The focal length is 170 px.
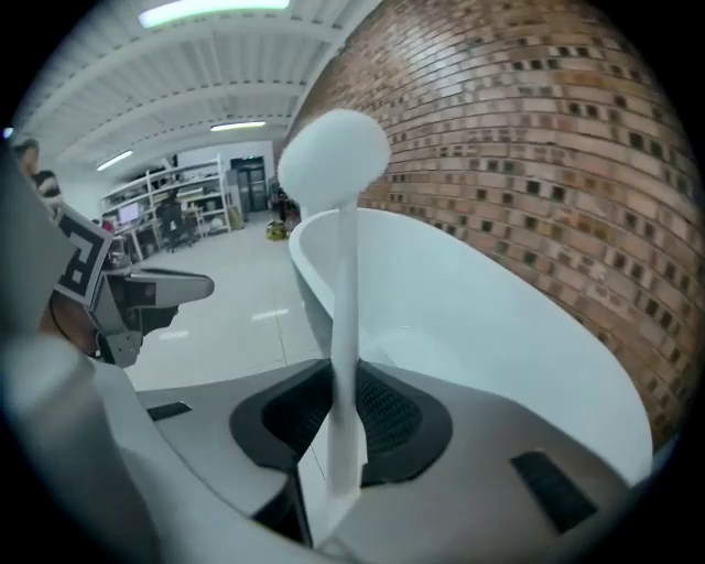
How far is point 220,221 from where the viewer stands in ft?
12.07

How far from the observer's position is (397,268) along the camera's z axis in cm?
82.9

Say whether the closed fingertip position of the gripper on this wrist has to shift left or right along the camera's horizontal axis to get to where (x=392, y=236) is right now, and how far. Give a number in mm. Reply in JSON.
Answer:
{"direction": "right", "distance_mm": 243}

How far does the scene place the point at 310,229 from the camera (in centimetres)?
59.4

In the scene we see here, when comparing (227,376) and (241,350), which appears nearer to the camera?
(227,376)

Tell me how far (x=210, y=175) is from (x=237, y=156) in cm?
162.2

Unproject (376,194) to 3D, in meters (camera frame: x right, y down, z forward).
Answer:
(0.222, -0.618, 1.164)

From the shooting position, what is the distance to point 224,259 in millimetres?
2092

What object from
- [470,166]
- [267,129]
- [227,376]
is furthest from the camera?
[267,129]

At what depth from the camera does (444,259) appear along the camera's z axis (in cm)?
68.9

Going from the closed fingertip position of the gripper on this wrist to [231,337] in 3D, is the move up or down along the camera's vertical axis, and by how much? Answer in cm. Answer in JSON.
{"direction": "down", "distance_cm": 32.6}

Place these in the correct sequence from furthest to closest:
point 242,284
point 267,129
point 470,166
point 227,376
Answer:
point 267,129
point 242,284
point 227,376
point 470,166

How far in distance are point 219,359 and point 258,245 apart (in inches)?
92.10

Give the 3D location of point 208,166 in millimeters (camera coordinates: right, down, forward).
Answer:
(-3675, -2935, 3173)

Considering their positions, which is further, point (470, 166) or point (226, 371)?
point (226, 371)

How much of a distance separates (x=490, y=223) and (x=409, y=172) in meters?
0.54

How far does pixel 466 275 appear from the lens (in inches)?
23.92

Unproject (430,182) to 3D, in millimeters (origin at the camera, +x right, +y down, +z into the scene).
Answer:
(429, -485, 735)

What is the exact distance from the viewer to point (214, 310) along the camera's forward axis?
1108 millimetres

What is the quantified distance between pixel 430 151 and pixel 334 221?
0.62 m

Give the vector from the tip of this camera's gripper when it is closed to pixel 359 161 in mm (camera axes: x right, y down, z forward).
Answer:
(18, -147, 12)

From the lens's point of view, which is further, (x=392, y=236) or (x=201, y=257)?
(x=201, y=257)

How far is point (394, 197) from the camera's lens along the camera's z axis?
1.00 meters

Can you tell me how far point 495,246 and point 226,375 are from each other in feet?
4.43

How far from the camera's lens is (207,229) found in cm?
355.2

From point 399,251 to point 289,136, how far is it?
5123mm

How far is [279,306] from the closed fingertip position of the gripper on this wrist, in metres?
1.21
